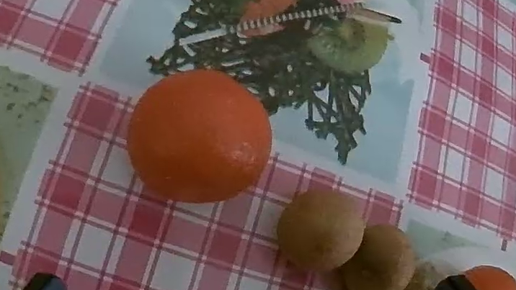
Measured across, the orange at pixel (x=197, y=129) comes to 3.7 cm.
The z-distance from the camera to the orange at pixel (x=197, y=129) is 10.7 cm.
